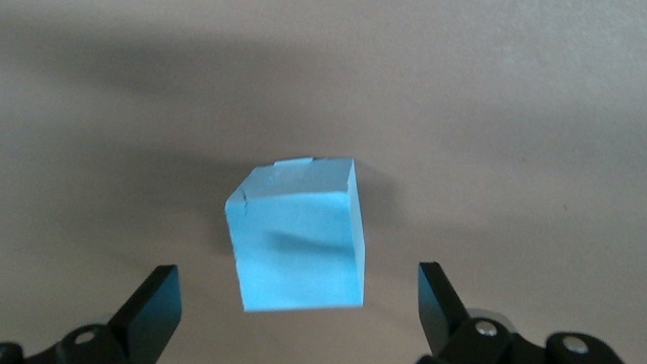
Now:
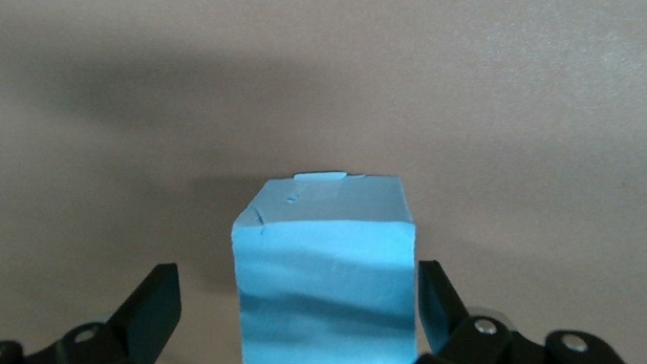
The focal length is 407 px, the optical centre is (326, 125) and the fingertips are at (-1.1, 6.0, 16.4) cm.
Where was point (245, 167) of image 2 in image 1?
[236, 156]
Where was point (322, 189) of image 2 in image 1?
[293, 172]
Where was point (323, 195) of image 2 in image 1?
[293, 176]
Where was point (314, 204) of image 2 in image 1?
[285, 183]
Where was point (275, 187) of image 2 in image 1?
[259, 172]
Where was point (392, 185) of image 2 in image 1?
[346, 165]
